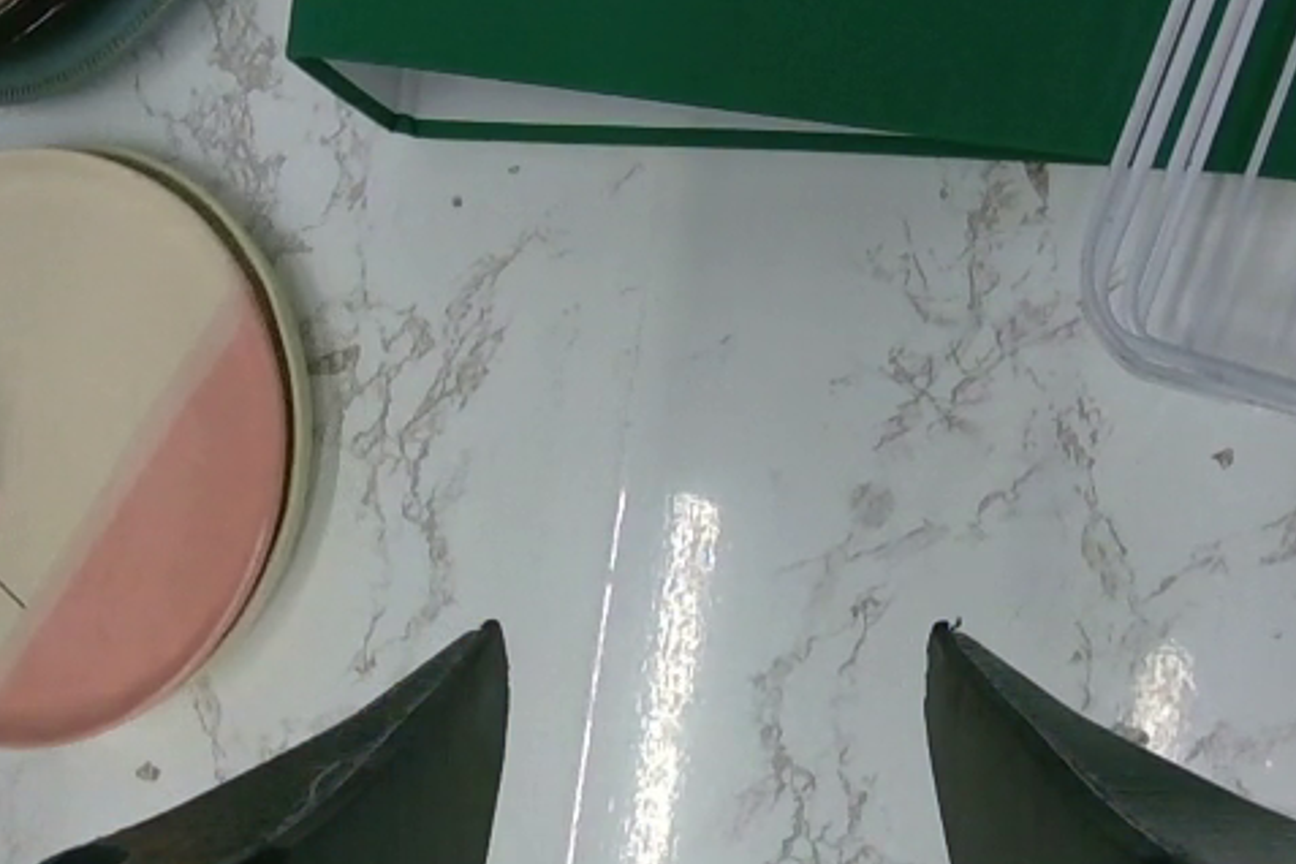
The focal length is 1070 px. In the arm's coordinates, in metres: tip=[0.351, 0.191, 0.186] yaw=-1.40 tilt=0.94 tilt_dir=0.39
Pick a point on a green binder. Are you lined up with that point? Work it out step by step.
Green binder: at (783, 4)
Where the gripper would land, going straight down: (889, 605)
Offset right in the image ~ -0.016 m
Offset up in the image ~ 0.158 m
Image right, in the arm's axes = (cos(yaw), sin(yaw)) = (cos(-1.40), sin(-1.40)) = (0.170, -0.985)
Image up, in the arm's axes = (-sin(yaw), cos(yaw)) = (0.985, 0.170)
Move = offset right * image right + offset up * image up = -0.016 * (0.170, -0.985) + 0.158 * (0.985, 0.170) = (0.153, 0.043) m
Goal = tip + move = (0.351, 0.191) + (0.153, 0.043) = (0.504, 0.234) m
Distance to move = sqrt(0.153**2 + 0.043**2) = 0.159 m
Lined up (within 0.02 m)? 0.159 >= 0.02, so no
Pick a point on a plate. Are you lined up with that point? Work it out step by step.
Plate: at (77, 411)
Where the gripper would land, going straight down: (889, 605)
Offset right in the image ~ -0.293 m
Offset up in the image ~ 0.071 m
Image right, in the arm's axes = (cos(yaw), sin(yaw)) = (cos(-1.40), sin(-1.40)) = (0.170, -0.985)
Image up, in the arm's axes = (-sin(yaw), cos(yaw)) = (0.985, 0.170)
Move = offset right * image right + offset up * image up = -0.293 * (0.170, -0.985) + 0.071 * (0.985, 0.170) = (0.020, 0.301) m
Goal = tip + move = (0.351, 0.191) + (0.020, 0.301) = (0.371, 0.492) m
Distance to move = sqrt(0.020**2 + 0.301**2) = 0.302 m
Lined up (within 0.02 m)? 0.302 >= 0.02, so no
